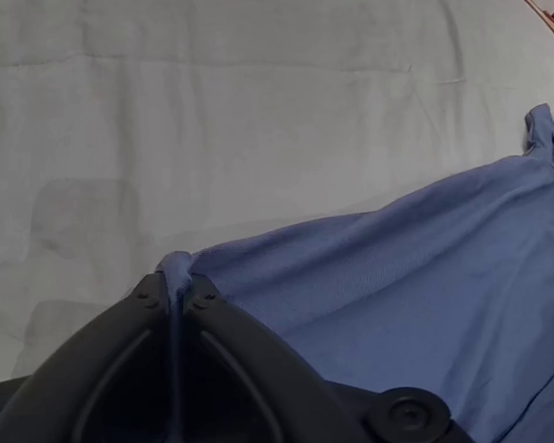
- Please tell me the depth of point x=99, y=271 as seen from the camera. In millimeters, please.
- 146 millimeters
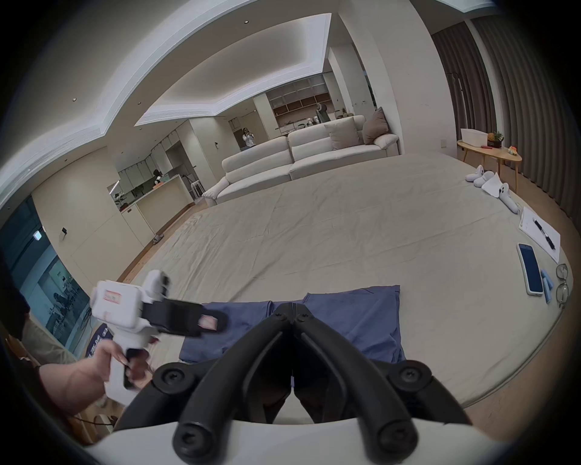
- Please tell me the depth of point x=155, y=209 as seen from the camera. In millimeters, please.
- 3100 millimeters
